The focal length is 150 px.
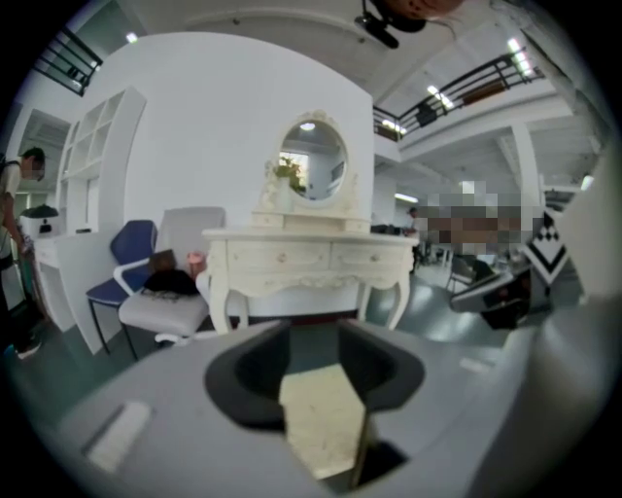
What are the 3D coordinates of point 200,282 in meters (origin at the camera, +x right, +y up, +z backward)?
(-0.431, -0.124, -0.486)

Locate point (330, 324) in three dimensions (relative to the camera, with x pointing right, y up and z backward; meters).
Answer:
(0.159, -0.604, -1.126)

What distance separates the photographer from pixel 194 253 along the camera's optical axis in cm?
67.7

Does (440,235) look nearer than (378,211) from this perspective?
No

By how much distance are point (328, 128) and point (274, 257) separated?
0.964 meters

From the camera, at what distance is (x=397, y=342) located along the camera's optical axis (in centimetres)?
7.0

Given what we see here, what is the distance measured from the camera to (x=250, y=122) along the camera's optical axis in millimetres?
732

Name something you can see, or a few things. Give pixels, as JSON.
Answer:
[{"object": "pale stool", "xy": [322, 417]}]

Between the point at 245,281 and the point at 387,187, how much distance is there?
491.3 cm

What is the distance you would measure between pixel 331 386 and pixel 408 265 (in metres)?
0.676

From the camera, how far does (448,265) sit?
4081mm

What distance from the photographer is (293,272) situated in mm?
558

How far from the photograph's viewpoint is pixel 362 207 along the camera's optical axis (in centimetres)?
101.0

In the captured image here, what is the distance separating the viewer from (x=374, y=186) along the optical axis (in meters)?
3.974

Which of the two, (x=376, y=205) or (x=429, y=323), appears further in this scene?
(x=376, y=205)

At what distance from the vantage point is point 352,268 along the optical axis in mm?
620

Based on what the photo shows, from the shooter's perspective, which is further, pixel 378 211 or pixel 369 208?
pixel 378 211

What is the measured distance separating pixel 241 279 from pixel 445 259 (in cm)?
637.7
